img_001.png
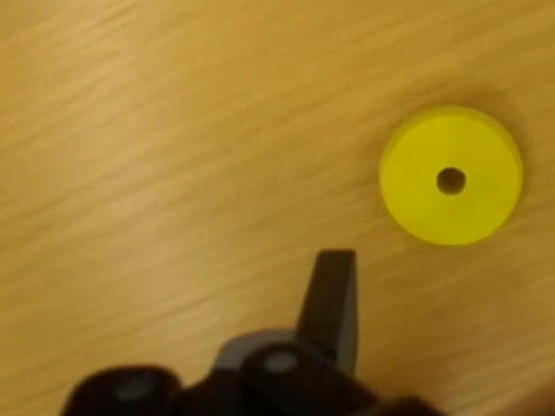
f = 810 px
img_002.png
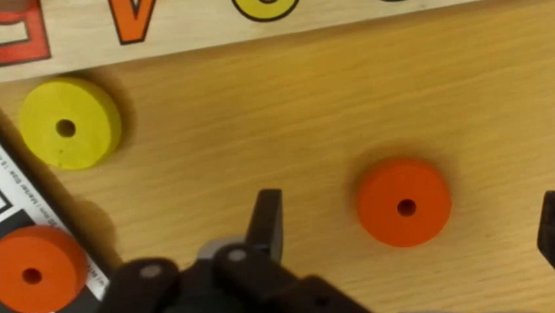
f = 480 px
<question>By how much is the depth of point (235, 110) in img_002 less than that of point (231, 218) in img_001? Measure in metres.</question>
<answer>0.036 m</answer>
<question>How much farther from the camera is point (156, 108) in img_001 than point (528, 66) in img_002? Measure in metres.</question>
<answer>0.048 m</answer>
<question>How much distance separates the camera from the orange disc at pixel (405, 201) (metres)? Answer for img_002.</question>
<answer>around 0.190 m</answer>
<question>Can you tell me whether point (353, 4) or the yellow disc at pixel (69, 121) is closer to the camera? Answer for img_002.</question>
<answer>point (353, 4)</answer>
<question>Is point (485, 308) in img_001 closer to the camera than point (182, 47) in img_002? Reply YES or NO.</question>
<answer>NO</answer>
